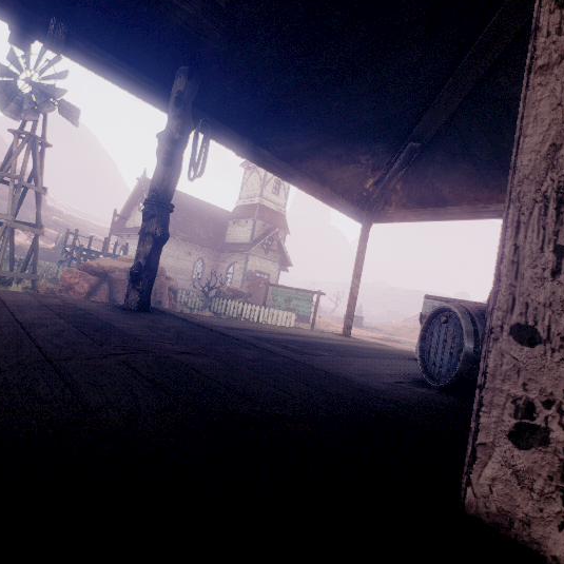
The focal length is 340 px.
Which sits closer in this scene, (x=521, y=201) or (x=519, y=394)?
(x=519, y=394)

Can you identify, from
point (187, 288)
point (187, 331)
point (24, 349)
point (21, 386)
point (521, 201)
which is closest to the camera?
point (521, 201)

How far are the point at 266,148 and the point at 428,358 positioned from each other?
401 centimetres

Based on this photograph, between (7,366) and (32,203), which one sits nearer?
(7,366)

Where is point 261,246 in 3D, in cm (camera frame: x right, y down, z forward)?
(-181, -316, 2969)

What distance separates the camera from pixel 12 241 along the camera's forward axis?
1204cm

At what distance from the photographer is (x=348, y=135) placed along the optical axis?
15.5 ft

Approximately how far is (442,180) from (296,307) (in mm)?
12311

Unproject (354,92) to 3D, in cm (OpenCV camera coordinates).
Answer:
(83, -219, 389)

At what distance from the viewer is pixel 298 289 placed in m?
17.4

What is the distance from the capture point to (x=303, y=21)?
306 centimetres

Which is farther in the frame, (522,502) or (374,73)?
(374,73)

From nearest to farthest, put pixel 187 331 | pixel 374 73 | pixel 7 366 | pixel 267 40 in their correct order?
pixel 7 366, pixel 187 331, pixel 267 40, pixel 374 73

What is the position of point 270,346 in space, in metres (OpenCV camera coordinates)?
(-0.10, 0.53, 2.80)

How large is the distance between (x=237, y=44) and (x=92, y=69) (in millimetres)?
1565

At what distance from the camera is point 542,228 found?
0.72 m

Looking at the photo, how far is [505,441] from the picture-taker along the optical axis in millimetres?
699

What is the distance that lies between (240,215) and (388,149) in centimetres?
2618

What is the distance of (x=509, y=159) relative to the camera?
180 inches

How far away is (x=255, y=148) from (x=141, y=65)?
5.81 ft

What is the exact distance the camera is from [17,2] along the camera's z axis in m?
2.95

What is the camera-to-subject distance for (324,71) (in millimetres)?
3618

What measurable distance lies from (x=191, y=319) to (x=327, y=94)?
3.03 m
